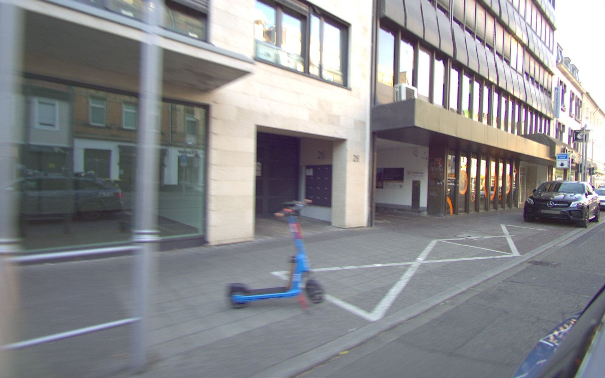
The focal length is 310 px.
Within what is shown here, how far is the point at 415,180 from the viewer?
14362 millimetres

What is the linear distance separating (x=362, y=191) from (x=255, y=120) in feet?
14.0

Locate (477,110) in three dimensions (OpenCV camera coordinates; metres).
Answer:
(8.81, -3.55, 15.41)

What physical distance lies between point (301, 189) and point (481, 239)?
5.98m

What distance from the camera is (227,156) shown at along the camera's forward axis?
22.0 feet

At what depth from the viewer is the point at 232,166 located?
682cm

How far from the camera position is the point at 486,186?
16.5 meters

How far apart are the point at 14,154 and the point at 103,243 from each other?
3955 millimetres

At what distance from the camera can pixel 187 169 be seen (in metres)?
8.35

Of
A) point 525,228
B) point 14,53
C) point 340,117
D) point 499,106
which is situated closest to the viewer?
point 14,53

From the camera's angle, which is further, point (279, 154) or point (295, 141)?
point (279, 154)

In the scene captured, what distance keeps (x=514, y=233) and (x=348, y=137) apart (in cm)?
574

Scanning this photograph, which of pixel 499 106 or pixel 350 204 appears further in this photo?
pixel 499 106

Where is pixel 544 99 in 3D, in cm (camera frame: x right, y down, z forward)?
(1760, -590, 2233)

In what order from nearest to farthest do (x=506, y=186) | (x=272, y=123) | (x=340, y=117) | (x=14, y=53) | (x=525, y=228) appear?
(x=14, y=53) < (x=272, y=123) < (x=340, y=117) < (x=525, y=228) < (x=506, y=186)

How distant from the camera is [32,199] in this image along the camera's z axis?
9930 millimetres

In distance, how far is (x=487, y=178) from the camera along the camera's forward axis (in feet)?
54.4

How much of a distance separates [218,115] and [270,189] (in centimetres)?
703

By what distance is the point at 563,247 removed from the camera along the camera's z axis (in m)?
7.87

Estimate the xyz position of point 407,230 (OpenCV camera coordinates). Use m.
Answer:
(3.33, 1.31, 9.52)

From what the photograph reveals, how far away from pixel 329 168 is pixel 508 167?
1373 cm

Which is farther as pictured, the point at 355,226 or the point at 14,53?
the point at 355,226

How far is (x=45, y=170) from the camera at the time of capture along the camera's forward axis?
33.8ft
